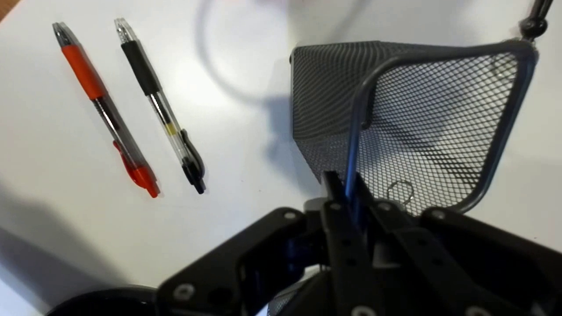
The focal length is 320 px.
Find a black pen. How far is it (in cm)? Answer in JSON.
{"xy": [190, 160], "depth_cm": 26.2}
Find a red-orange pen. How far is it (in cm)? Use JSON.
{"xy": [124, 143], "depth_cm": 25.2}
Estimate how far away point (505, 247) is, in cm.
10.1
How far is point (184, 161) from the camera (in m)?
0.261
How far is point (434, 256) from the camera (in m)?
0.091
